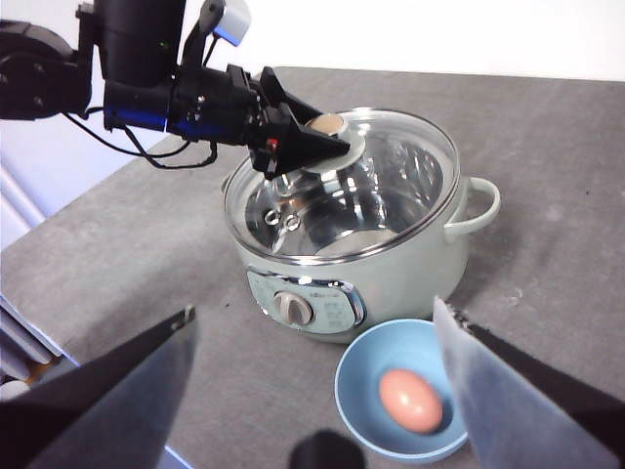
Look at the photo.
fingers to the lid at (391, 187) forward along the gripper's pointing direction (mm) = 386
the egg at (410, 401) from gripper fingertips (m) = 0.258
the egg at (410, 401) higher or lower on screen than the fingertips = lower
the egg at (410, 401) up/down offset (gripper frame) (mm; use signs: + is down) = 182
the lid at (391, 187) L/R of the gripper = right
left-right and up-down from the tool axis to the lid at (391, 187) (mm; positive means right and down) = (84, 64)
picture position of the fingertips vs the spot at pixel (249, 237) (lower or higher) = lower
